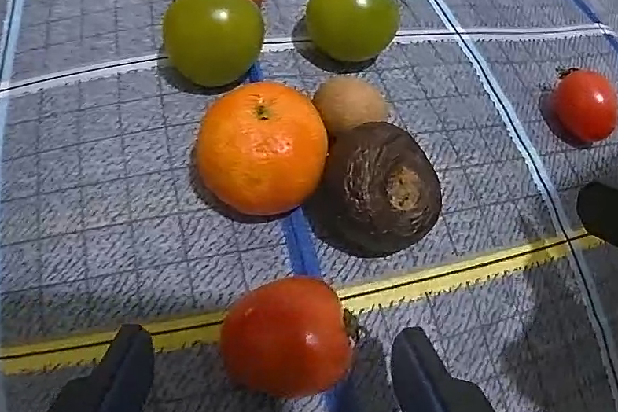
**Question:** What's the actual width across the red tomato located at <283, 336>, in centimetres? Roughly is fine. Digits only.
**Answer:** 3

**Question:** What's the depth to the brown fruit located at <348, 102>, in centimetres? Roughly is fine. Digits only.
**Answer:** 15

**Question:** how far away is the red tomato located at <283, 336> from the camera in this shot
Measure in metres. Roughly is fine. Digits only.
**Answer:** 0.11

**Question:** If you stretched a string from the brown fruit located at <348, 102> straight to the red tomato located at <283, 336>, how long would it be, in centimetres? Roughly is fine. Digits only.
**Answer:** 8

